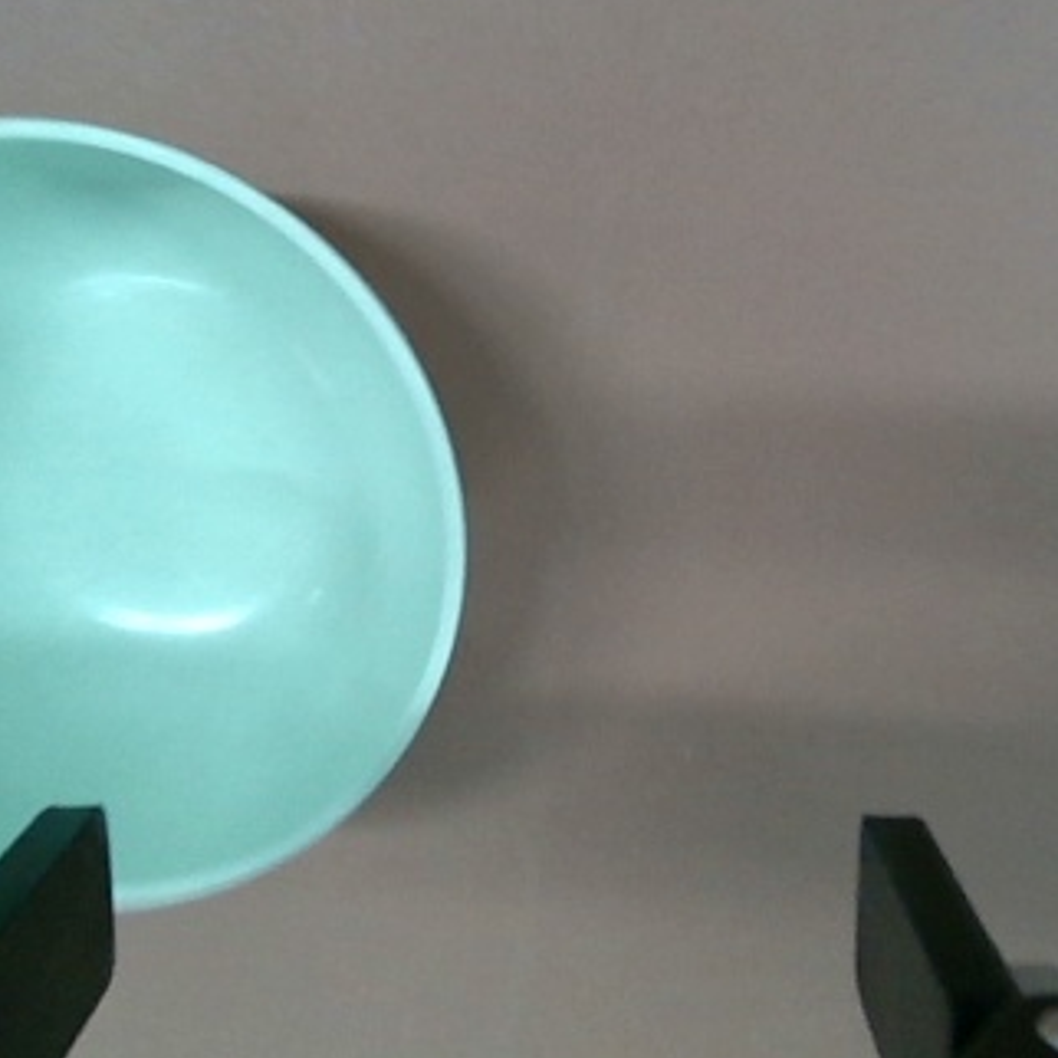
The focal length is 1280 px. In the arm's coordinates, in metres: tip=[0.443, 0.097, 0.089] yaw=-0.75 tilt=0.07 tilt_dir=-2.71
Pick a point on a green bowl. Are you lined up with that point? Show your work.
Green bowl: at (50, 491)
Where the gripper would land: (535, 580)
Gap right in the image ≈ -0.098 m
Gap up in the image ≈ 0.020 m
Image right, in the arm's axes = (cos(yaw), sin(yaw)) = (cos(-0.75), sin(-0.75)) = (0.732, -0.682)
Image up, in the arm's axes = (-sin(yaw), cos(yaw)) = (0.682, 0.732)
Move = gap right × image right + gap up × image up = -0.098 × (0.732, -0.682) + 0.020 × (0.682, 0.732) = (-0.058, 0.081) m
Goal = tip + move = (0.443, 0.097) + (-0.058, 0.081) = (0.385, 0.178) m
Length of the move = √((-0.058)² + 0.081²) = 0.100 m
Lined up (within 0.02 m)? 0.100 ≥ 0.02, so no
